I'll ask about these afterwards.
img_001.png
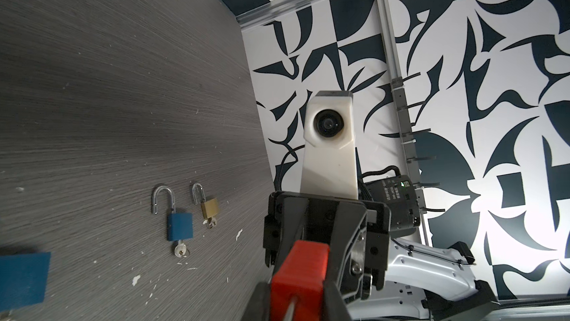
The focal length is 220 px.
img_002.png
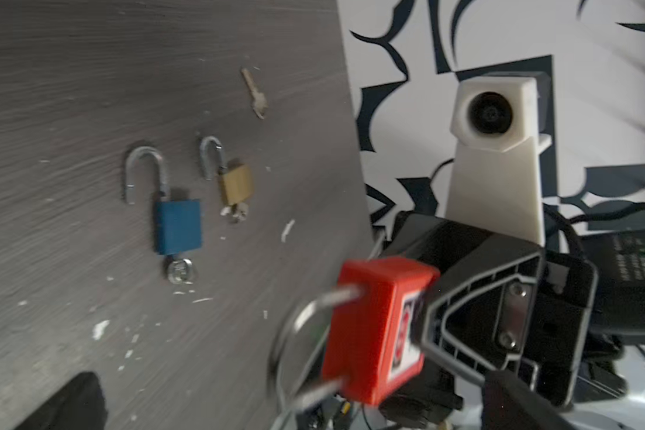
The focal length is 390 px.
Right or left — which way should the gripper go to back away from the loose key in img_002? right
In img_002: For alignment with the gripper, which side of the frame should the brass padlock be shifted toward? right
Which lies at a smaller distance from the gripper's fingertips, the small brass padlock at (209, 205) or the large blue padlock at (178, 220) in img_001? the large blue padlock
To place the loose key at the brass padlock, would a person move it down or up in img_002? down
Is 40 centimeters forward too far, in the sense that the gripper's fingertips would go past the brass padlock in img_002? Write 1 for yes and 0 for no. 1
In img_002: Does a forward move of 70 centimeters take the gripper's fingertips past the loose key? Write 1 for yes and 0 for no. 1
